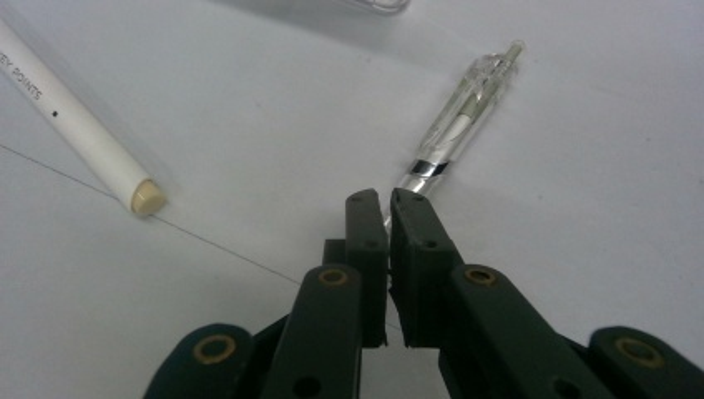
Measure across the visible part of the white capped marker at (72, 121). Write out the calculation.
Real span ≈ 1.1 cm
Endpoints: (60, 132), (85, 110)
Apparent span = √((85 − 60)² + (132 − 110)²) = 33 px
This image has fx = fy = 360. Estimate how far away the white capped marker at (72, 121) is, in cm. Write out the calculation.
Depth = focal length × real span / apparent span = 360 × 1.1 / 33 = 12.0 cm
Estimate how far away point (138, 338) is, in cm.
11.9
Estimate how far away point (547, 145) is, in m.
0.131
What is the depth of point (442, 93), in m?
0.136
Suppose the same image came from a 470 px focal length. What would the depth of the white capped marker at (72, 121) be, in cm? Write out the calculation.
Depth = focal length × real span / apparent span = 470 × 1.1 / 33 = 15.7 cm
